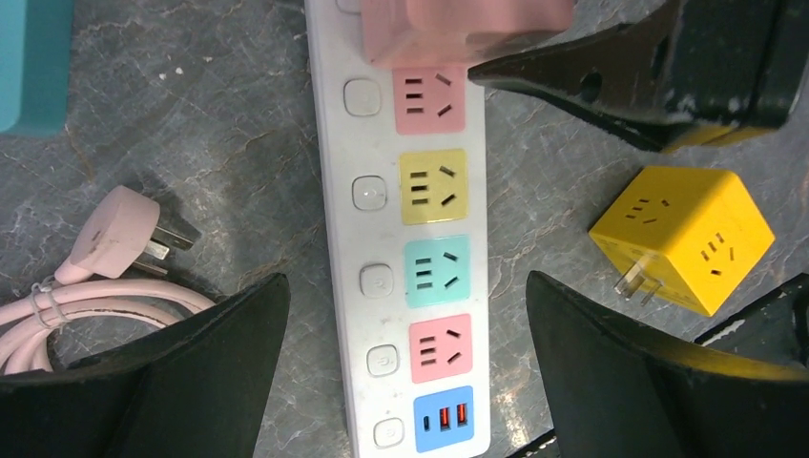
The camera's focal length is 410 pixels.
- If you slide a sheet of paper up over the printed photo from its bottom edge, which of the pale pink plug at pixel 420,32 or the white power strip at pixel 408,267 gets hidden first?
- The white power strip
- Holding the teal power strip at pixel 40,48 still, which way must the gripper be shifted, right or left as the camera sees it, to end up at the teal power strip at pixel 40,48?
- Left
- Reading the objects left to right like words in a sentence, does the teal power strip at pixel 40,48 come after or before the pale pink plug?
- Before
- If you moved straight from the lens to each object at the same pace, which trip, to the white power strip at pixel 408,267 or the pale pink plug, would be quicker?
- The pale pink plug
